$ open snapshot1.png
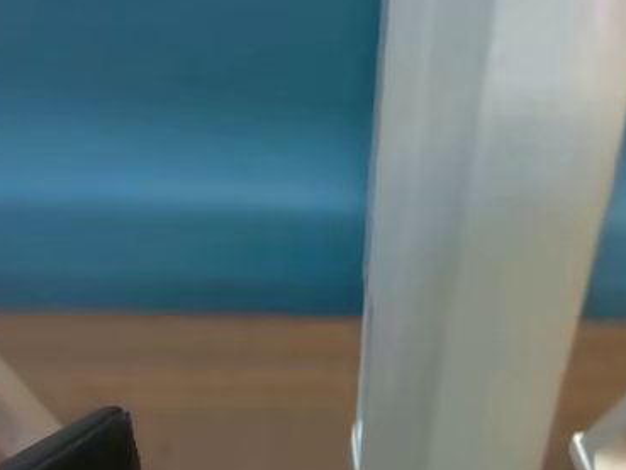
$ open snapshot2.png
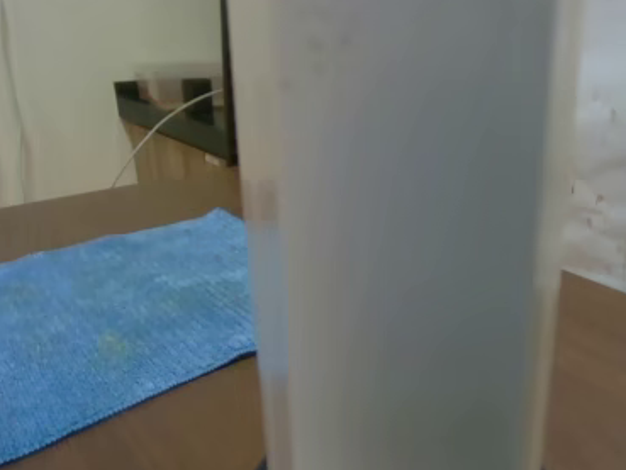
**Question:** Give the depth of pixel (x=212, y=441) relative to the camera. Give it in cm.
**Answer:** 33.0 centimeters

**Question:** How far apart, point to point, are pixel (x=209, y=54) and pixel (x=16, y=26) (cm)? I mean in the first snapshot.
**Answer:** 2.6 centimeters

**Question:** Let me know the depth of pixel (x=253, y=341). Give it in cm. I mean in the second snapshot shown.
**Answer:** 42.1 centimeters

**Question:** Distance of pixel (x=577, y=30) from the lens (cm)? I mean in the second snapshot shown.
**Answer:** 45.5 centimeters

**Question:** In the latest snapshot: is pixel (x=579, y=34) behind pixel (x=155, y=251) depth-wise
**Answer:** no

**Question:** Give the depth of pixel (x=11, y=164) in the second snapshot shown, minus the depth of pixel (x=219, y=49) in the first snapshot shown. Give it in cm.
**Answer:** 157.0 centimeters

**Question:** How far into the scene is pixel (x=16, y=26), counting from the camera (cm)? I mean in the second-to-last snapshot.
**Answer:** 8.4 centimeters

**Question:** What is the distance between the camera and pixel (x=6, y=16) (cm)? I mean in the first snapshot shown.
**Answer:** 8.4 centimeters

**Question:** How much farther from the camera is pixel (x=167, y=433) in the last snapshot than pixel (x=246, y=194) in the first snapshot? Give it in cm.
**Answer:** 25.0 centimeters

